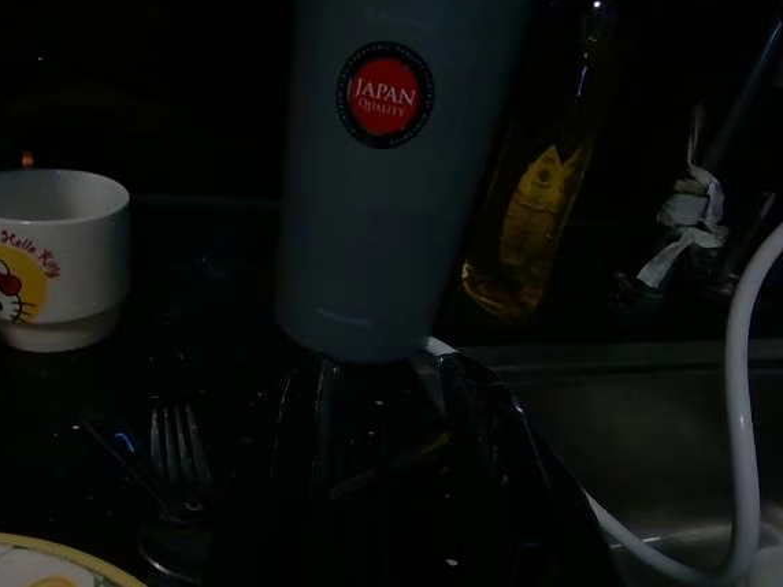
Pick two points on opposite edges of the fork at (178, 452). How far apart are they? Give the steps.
Actual size ~ 2.3 cm
Edge pixels: (150, 460), (203, 446)
Size in pixels = sqrt((203 - 150)**2 + (460 - 446)**2) = 55 px
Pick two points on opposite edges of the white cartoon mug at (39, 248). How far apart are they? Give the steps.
Actual size ~ 9.8 cm
Edge pixels: (39, 168), (39, 352)
Size in pixels = 352 - 168 = 184 px
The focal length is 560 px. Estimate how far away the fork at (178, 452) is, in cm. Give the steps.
Depth = focal length * actual size / size in pixels = 560 * 2.3 / 55 = 23.4 cm
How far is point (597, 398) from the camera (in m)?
0.41
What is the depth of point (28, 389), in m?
0.27
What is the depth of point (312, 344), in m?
0.34
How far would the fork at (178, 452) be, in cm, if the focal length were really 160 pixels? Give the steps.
Depth = focal length * actual size / size in pixels = 160 * 2.3 / 55 = 6.7 cm
